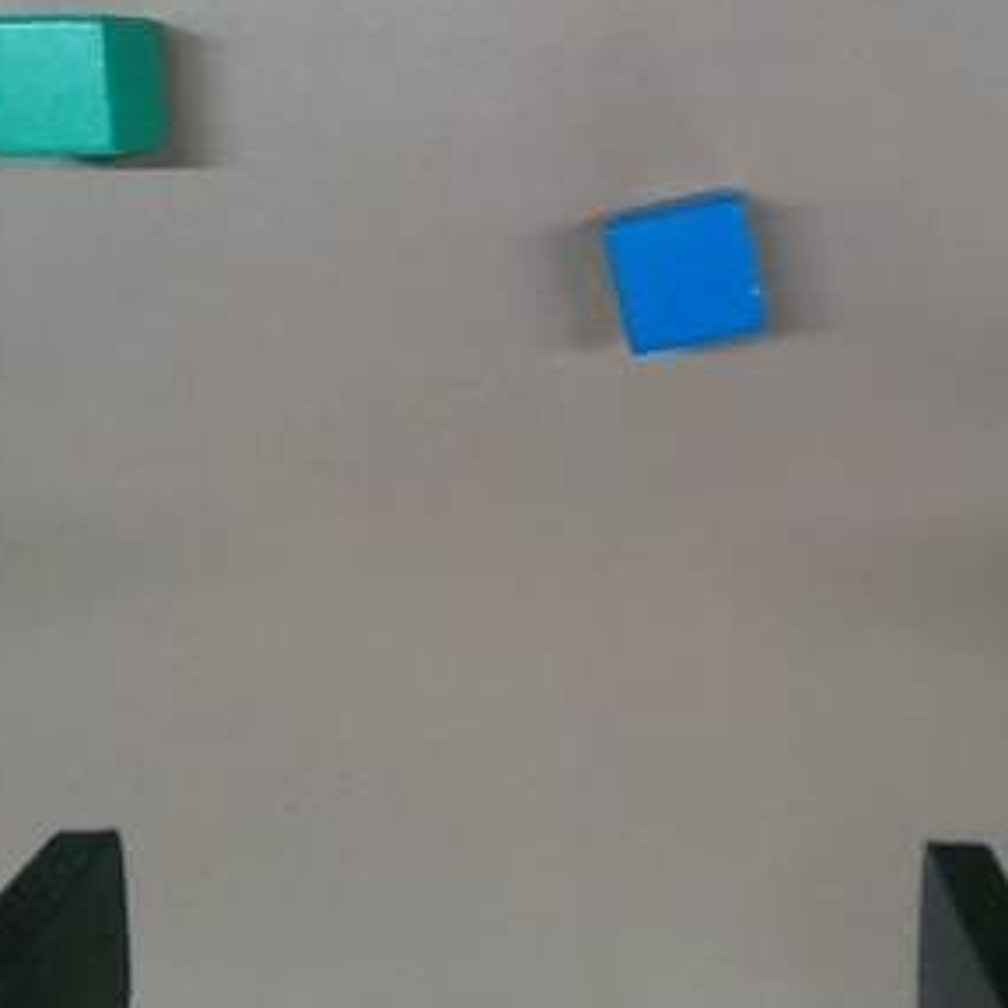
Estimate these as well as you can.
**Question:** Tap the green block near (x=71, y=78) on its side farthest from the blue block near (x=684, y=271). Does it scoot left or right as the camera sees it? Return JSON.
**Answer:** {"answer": "right"}

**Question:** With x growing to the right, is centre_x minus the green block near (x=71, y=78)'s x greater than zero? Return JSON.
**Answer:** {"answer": "yes"}

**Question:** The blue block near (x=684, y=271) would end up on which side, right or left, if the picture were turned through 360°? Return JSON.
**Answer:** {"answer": "right"}

